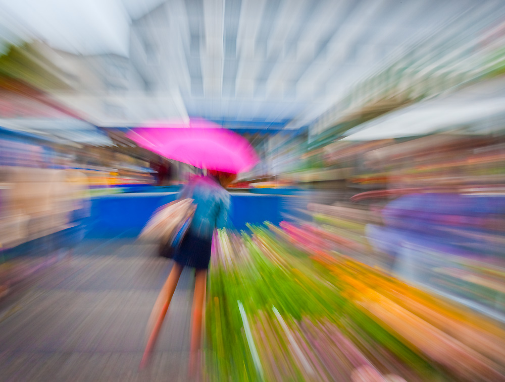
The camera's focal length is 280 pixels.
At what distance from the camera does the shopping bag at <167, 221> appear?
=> Around 205 cm.
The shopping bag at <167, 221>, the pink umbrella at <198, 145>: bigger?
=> The pink umbrella, in real size.
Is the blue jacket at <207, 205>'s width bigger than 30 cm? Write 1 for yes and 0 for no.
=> 1
